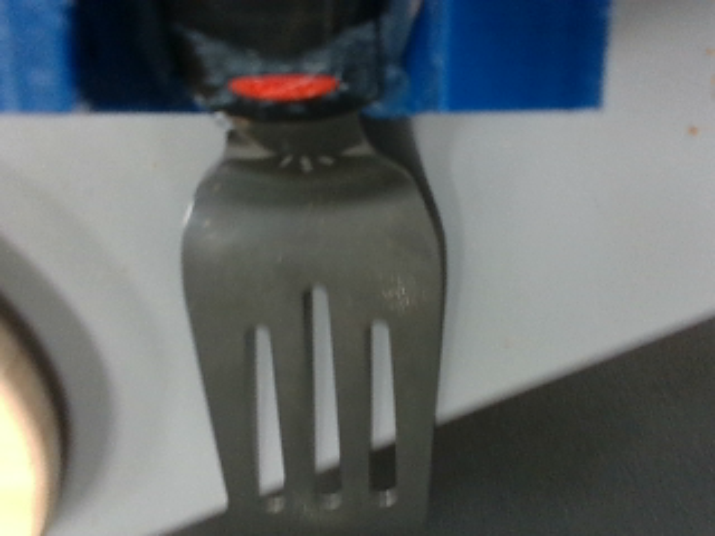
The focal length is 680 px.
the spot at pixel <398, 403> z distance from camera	127 mm.
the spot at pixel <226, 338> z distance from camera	117 mm.
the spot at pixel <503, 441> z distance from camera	327 mm.
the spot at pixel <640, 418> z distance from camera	305 mm.
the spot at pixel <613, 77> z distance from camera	99 mm.
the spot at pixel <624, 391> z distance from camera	322 mm.
